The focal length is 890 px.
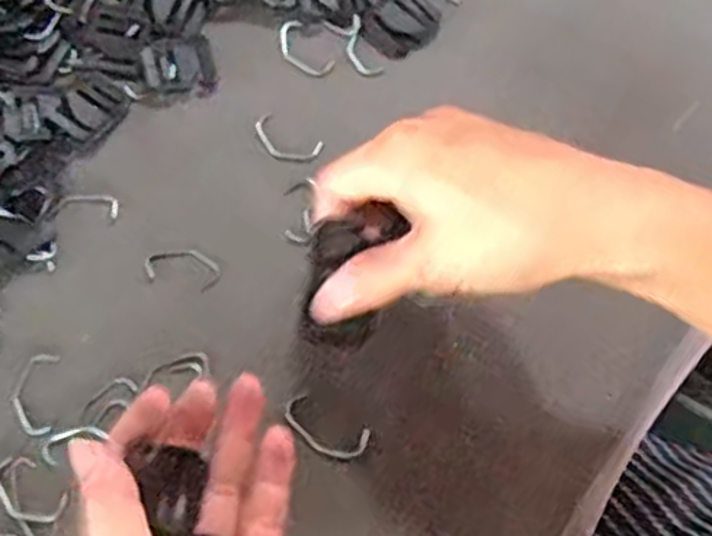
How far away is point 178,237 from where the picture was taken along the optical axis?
0.397m

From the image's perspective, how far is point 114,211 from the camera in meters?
0.402

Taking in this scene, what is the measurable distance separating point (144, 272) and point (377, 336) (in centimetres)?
10.6

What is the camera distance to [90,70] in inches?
16.88

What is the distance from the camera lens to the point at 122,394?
1.201 feet

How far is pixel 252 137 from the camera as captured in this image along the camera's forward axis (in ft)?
1.380

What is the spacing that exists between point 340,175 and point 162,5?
175 mm

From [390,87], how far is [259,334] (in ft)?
0.471

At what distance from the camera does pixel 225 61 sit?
0.436 m

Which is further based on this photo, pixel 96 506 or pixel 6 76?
pixel 6 76

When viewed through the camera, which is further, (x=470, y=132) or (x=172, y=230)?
(x=172, y=230)

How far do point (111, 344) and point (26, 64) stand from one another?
0.494ft

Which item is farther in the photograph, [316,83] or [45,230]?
[316,83]

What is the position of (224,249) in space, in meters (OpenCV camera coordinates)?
(-0.059, -0.008, 0.396)

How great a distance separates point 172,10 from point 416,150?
0.667 feet

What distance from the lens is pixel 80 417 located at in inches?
14.22

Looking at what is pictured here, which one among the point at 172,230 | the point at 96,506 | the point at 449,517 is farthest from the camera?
the point at 172,230

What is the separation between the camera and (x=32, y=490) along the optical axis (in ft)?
1.150

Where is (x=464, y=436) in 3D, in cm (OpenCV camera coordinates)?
(4.5, 7.1, 37.2)

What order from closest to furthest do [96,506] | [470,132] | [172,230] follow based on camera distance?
[96,506] < [470,132] < [172,230]

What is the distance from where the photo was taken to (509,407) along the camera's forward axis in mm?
374

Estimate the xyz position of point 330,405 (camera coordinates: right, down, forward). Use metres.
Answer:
(-0.011, 0.057, 0.369)
